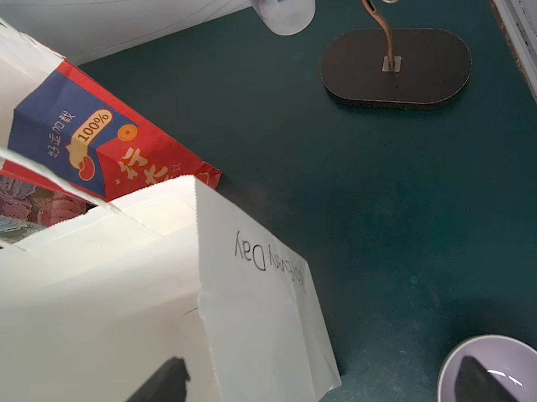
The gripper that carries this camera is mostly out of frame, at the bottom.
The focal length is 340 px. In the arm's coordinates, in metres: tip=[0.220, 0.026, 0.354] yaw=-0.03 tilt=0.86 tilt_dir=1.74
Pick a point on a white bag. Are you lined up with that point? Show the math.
White bag: pixel (145, 259)
Where the gripper would land, going straight down: (384, 341)
Gap right in the image ~ -0.181 m
Gap up in the image ~ 0.062 m
Image right, in the arm's axes = (cos(yaw), sin(yaw)) = (cos(-0.03), sin(-0.03)) = (1.000, -0.030)
Image up, in the arm's axes = (-sin(yaw), cos(yaw)) = (0.030, 1.000)
Move = gap right * image right + gap up * image up = -0.181 * (1.000, -0.030) + 0.062 * (0.030, 1.000) = (-0.179, 0.067) m
New position = tip + move = (0.220, 0.026) + (-0.179, 0.067) = (0.041, 0.093) m
Distance to move = sqrt((-0.179)**2 + 0.067**2) = 0.191 m
Lined up (within 0.02 m)? 0.191 >= 0.02, so no
